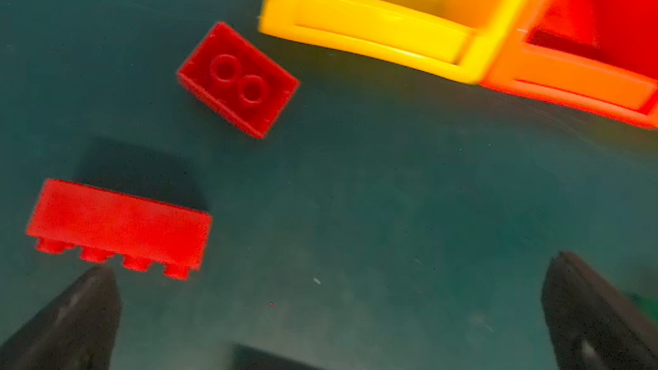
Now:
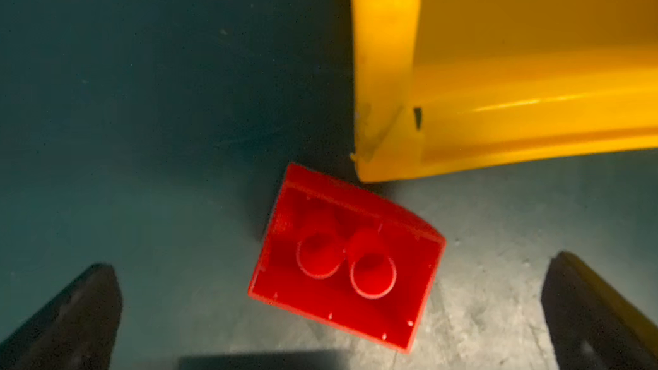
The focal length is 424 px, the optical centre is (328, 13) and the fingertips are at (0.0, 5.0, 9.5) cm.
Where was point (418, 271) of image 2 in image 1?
[278, 95]
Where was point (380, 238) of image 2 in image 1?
[259, 74]
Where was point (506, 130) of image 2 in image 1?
[338, 23]
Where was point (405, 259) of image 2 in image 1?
[271, 89]
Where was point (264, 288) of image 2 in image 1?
[189, 73]
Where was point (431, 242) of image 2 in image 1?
[289, 83]
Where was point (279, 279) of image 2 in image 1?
[199, 73]
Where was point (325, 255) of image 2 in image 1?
[227, 72]
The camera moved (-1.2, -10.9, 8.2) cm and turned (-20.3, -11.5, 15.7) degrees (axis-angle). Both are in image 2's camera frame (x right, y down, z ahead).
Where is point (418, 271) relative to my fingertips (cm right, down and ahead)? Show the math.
In image 1: (278, 95)
Lens distortion: small
With the camera's turn undone = (278, 95) rotated by (20.3, 11.5, -15.7) degrees = (367, -57)
Shift in y = -57 − 271 = -328 px
Pixels from centre = -57 − 13 = -70 px
Depth = (focal length × move down − pixels from centre × move ahead) ÷ shift = (424 × (-10.9) − (-70) × 8.2) ÷ (-328) = (-4621.6 − (-574)) ÷ (-328) = -4047.6 ÷ (-328) = 12.3 cm
Right of the camera ≈ 2.6 cm
Down from the camera ≈ 7.0 cm
From the fingertips = (right, down, depth) − fingertips = (2.6, 7.0, 12.3) − (0.0, 5.0, 9.5) = (2.6, 2.0, 2.8) cm
Is that point where the fingertips would close? no
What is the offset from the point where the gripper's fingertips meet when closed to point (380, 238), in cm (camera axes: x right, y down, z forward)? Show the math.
In image 1: (259, 74)
Lens distortion: small
With the camera's turn undone = (259, 74) rotated by (20.3, 11.5, -15.7) degrees = (343, -72)
Shift in y = -72 − 238 = -310 px
Pixels from centre = -72 − 13 = -85 px
Depth = (focal length × move down − pixels from centre × move ahead) ÷ shift = (424 × (-10.9) − (-85) × 8.2) ÷ (-310) = (-4621.6 − (-697)) ÷ (-310) = -3924.6 ÷ (-310) = 12.7 cm
Right of the camera ≈ 1.5 cm
Down from the camera ≈ 6.2 cm
From the fingertips = (right, down, depth) − fingertips = (1.5, 6.2, 12.7) − (0.0, 5.0, 9.5) = (1.5, 1.2, 3.2) cm
Is that point where the fingertips would close? no
